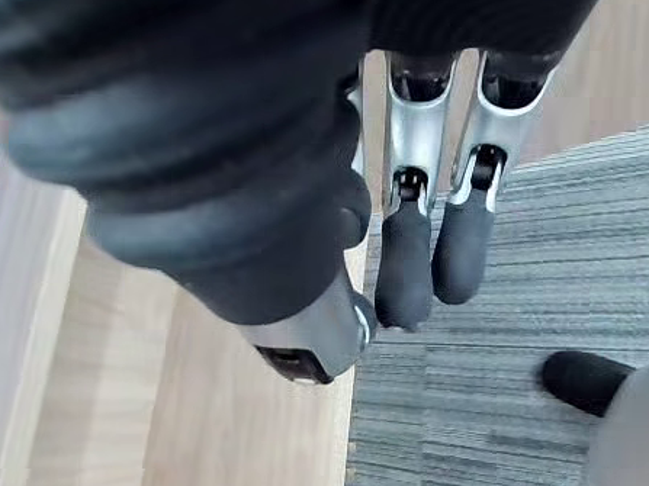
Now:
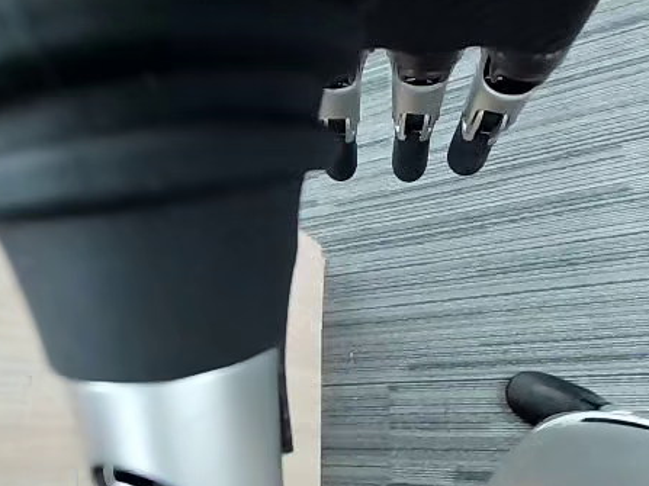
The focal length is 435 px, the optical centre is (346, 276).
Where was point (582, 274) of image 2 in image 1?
[643, 245]
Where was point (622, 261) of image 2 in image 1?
out of view
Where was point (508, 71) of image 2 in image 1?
on the gripper
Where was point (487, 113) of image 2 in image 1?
on the gripper
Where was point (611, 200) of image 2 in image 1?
out of view
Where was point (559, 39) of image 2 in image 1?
on the gripper
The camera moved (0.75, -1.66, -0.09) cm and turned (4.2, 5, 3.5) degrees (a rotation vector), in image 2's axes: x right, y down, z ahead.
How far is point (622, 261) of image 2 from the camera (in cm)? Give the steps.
Same point in image 1: out of view, so can't triangulate
Estimated depth ≈ 55.6 cm
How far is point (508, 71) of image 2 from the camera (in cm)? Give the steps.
Same point in image 1: it moves with the camera, so can't triangulate
Estimated depth ≈ 11.0 cm
